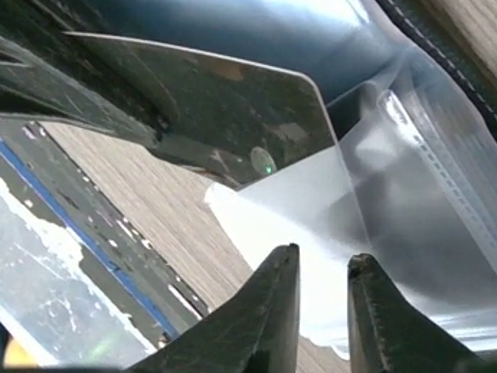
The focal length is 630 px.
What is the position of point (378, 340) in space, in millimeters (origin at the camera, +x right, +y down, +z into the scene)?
(19, 22, 88)

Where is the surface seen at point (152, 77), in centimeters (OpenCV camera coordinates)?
(-2.3, -2.7, 15.8)

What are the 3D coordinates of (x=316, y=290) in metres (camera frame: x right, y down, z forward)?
(0.019, 0.028, 0.170)

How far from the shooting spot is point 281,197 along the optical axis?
0.513 ft

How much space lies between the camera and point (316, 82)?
0.447ft

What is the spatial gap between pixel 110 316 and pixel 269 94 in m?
0.315

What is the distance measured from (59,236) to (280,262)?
27.3 centimetres

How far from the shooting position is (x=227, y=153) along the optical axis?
0.533 ft

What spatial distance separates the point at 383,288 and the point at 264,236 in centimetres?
6.5

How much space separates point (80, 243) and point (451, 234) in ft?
0.896

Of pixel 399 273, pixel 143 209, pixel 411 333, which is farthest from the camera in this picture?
pixel 143 209

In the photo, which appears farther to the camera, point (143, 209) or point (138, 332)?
point (138, 332)

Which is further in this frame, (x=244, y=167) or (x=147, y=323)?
(x=147, y=323)

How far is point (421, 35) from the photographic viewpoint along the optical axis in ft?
0.372

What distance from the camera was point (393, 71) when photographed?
11.6 centimetres

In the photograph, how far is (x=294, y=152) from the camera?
0.142m

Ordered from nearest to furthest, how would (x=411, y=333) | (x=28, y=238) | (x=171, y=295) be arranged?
(x=411, y=333), (x=171, y=295), (x=28, y=238)

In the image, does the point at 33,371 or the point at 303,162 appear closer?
the point at 33,371

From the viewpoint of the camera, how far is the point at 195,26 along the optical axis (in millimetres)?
158

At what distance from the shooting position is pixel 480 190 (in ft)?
0.379

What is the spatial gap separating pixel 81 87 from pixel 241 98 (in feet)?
0.143

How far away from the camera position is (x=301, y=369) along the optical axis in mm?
273
